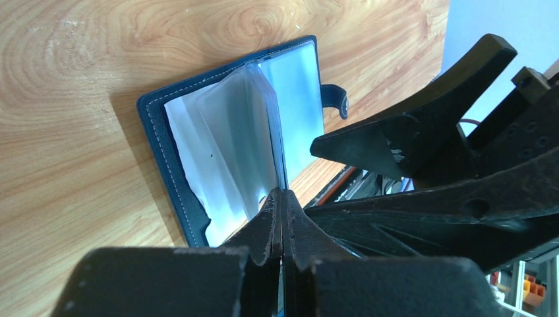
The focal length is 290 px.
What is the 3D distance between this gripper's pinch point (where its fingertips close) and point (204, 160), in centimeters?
5.0

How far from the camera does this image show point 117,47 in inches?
4.81

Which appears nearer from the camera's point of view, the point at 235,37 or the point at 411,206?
the point at 411,206

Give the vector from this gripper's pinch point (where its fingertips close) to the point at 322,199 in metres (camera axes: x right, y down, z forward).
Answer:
(0.044, 0.026, 0.173)

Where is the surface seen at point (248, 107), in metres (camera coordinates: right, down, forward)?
(-0.023, -0.033, 0.177)

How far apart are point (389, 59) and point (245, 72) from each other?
0.893ft

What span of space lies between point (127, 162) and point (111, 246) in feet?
0.146

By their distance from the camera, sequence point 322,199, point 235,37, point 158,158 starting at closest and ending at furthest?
1. point 158,158
2. point 235,37
3. point 322,199

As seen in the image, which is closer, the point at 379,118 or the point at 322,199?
the point at 379,118

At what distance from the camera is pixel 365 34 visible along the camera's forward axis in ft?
1.001

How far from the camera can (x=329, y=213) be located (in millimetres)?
141

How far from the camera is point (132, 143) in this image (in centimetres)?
13.6

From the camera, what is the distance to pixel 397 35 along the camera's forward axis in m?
0.379

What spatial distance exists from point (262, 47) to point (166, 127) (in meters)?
0.087

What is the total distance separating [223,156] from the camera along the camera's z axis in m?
0.173

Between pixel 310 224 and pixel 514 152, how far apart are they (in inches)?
4.37

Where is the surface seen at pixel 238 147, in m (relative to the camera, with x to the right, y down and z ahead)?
(-0.029, -0.009, 0.179)

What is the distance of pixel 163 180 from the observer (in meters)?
0.150

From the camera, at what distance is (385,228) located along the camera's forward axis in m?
0.135

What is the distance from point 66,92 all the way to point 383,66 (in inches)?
13.52

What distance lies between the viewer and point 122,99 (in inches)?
5.07

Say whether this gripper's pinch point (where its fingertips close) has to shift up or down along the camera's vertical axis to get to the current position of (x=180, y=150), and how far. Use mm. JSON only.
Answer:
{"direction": "up", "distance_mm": 23}

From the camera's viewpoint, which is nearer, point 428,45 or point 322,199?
point 322,199

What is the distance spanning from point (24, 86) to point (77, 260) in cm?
7.7

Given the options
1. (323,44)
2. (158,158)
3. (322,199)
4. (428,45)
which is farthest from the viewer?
(428,45)

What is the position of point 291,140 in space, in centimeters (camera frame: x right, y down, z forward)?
(0.5, -1.6, 22.3)

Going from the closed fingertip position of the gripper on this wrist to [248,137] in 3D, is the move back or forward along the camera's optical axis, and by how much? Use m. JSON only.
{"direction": "forward", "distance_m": 0.033}
